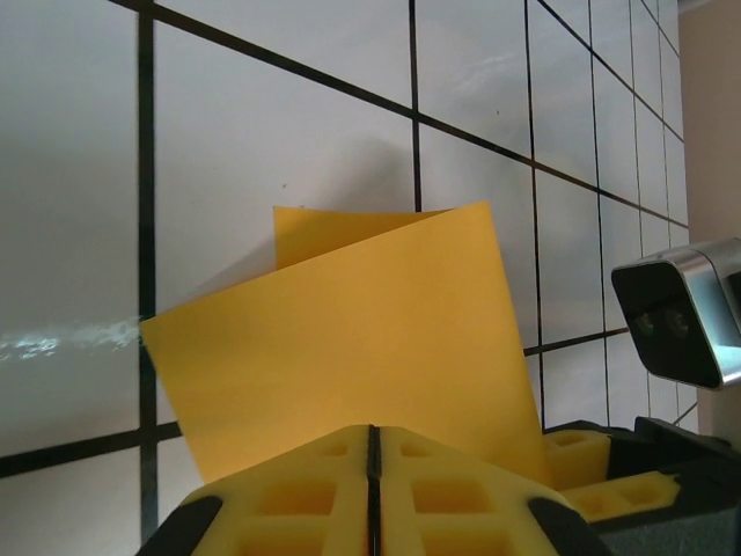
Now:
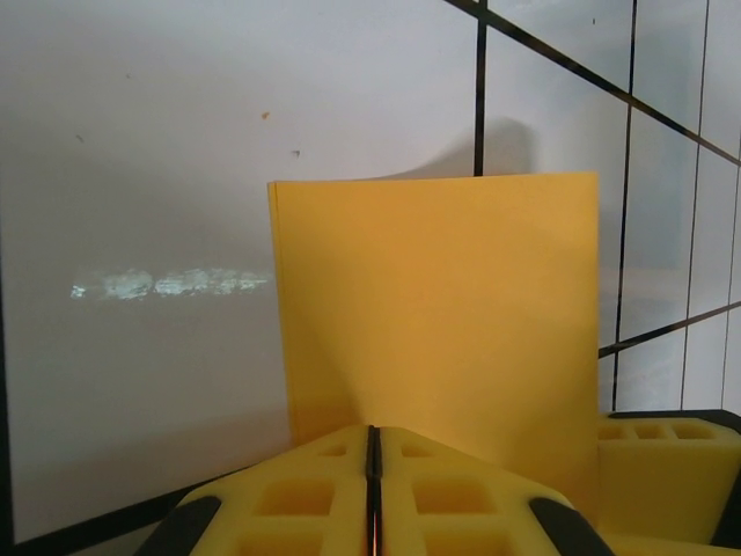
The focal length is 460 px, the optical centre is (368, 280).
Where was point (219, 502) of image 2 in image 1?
on the gripper
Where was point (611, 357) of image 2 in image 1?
[536, 357]
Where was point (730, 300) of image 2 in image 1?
hidden
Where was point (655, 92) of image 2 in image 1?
[555, 157]
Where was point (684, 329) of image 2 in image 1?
[603, 342]
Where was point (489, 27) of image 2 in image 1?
[420, 123]
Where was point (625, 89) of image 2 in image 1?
[528, 156]
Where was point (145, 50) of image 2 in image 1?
[220, 156]
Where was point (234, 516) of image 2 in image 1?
on the gripper
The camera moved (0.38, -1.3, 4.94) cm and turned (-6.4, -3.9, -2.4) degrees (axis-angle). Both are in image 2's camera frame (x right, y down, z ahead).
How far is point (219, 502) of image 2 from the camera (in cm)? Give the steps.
In image 1: it moves with the camera, so can't triangulate
Depth ≈ 6.2 cm
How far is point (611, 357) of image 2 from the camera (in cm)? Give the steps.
In image 1: (536, 357)
Lens distortion: small
Corrected for the turn = (536, 357) rotated by (6.4, 3.9, 2.4) degrees = (568, 314)
Parallax in x = 568 − 611 = -43 px
Pixels from centre = 568 − 368 = 200 px
Depth = (focal length × move right − pixels from centre × move ahead) ÷ parallax = (460 × 0.38 − 200 × 4.94) ÷ (-43) = (174.8 − 988) ÷ (-43) = -813.2 ÷ (-43) = 18.9 cm
